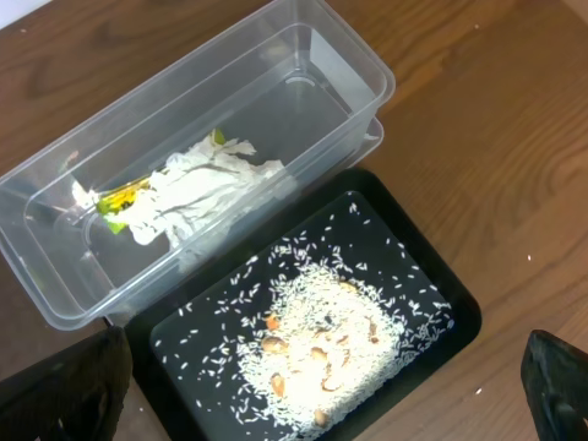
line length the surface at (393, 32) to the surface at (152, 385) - 45 cm.
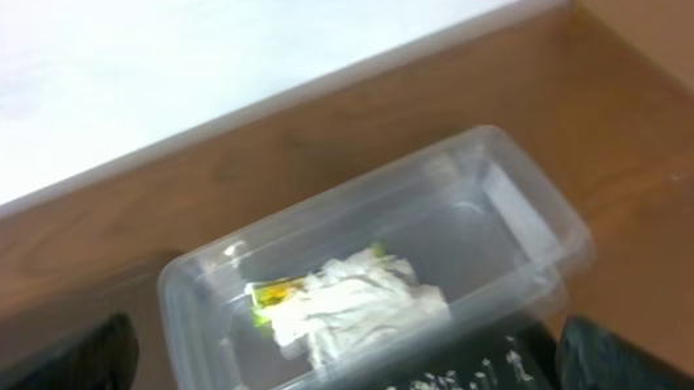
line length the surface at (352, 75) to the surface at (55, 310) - 45 cm.
